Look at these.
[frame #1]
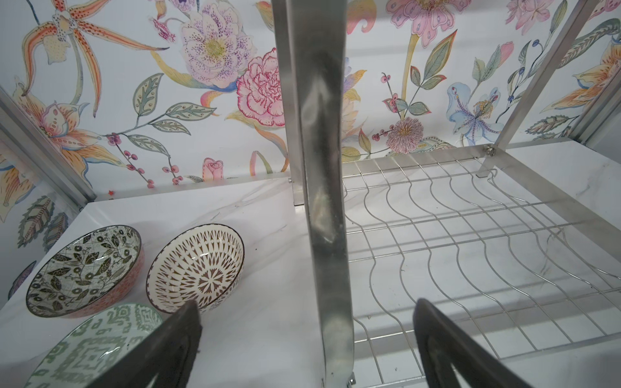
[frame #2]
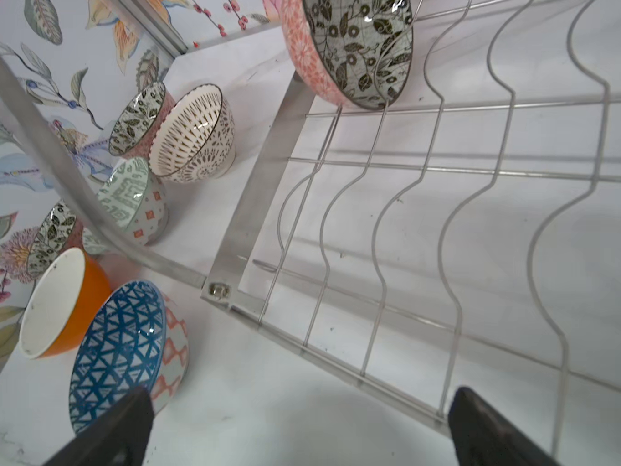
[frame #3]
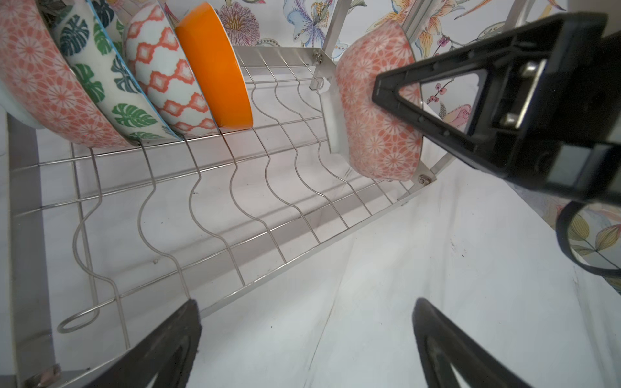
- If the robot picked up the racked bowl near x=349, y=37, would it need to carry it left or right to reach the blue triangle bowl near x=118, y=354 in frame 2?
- Left.
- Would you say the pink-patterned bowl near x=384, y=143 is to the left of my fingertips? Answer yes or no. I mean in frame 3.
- No.
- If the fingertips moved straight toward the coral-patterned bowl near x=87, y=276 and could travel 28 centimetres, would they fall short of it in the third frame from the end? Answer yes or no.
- Yes.
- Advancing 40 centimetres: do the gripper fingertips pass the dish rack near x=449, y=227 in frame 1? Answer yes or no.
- Yes.
